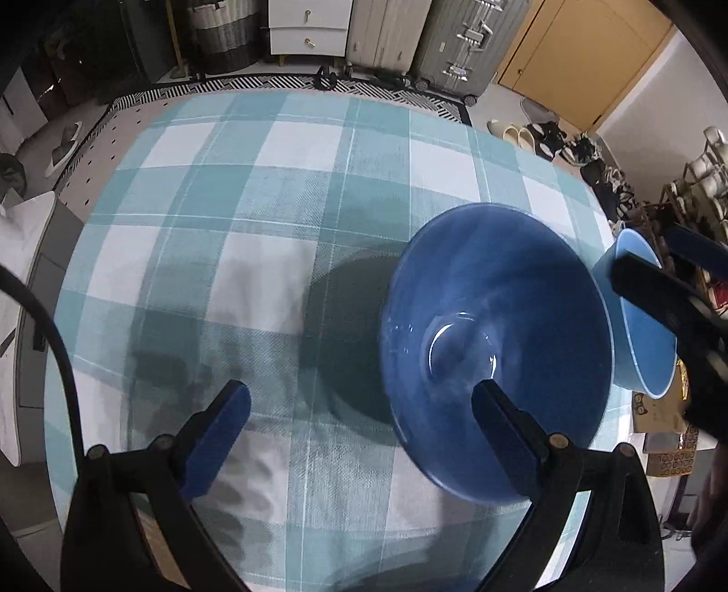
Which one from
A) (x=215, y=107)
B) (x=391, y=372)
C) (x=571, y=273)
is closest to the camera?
(x=391, y=372)

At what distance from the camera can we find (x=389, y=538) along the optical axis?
6.16 inches

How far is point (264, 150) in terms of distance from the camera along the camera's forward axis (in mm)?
235

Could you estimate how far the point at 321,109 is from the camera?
263mm

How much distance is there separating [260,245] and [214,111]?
21.2 cm

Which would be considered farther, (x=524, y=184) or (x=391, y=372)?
(x=524, y=184)

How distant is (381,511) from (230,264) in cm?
21.9

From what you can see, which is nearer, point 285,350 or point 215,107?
point 285,350

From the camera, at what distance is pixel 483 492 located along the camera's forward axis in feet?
0.329

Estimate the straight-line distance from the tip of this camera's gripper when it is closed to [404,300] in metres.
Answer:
0.042

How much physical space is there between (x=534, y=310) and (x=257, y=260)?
21.4 cm

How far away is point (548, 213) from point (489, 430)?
11.82 inches

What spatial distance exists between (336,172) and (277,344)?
16.0cm

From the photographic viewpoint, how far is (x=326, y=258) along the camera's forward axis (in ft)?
0.698

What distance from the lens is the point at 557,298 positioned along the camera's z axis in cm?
16.6

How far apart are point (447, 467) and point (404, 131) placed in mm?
313

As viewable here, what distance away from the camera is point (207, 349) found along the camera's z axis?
17.9cm

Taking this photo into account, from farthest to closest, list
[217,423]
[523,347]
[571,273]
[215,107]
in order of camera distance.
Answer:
[215,107], [523,347], [571,273], [217,423]

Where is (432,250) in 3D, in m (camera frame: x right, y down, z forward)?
(0.037, -0.027, 0.142)

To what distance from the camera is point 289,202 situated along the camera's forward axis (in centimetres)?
22.2

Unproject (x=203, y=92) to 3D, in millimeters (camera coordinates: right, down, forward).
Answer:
(-706, -938, 831)

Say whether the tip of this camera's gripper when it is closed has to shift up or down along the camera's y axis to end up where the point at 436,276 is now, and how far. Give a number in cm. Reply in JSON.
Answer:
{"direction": "up", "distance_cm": 5.0}

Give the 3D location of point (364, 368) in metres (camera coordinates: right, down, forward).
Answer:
(0.002, 0.046, 0.193)

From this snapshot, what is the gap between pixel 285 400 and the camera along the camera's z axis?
0.585 ft

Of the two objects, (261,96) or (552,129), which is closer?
(261,96)

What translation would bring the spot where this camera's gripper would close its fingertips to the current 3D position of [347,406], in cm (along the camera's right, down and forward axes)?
(-0.9, 3.7, 5.3)

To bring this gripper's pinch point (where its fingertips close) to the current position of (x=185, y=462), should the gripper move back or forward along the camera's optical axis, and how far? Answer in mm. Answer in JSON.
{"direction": "back", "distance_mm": 73}
